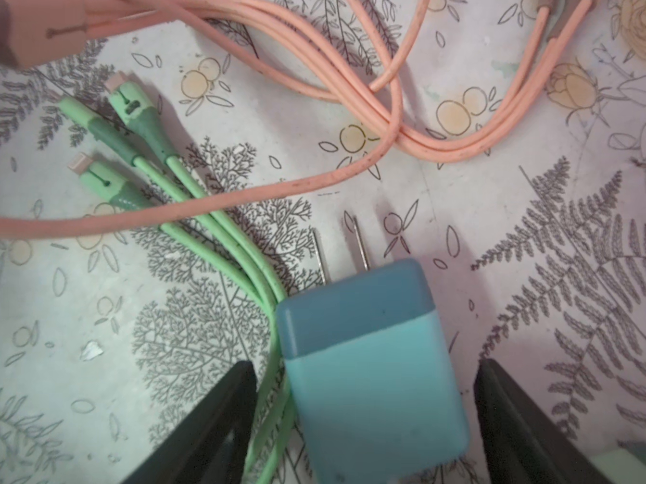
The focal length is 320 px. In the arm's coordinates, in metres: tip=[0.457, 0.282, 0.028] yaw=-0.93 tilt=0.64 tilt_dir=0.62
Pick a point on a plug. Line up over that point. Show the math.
Plug: pixel (373, 375)
Going straight down, the gripper lands at: (361, 381)
Error right in the image ≈ 0.003 m
Error up in the image ≈ 0.005 m
Image right, in the arm's axes = (cos(yaw), sin(yaw)) = (cos(-0.93), sin(-0.93)) = (0.598, -0.802)
Image up, in the arm's axes = (-sin(yaw), cos(yaw)) = (0.802, 0.598)
Move = error right × image right + error up × image up = 0.003 × (0.598, -0.802) + 0.005 × (0.802, 0.598) = (0.006, 0.001) m
New position = tip + move = (0.457, 0.282) + (0.006, 0.001) = (0.463, 0.283) m
Length of the move = √(0.006² + 0.001²) = 0.006 m
Lined up already (within 0.02 m)? 0.006 < 0.02, so yes
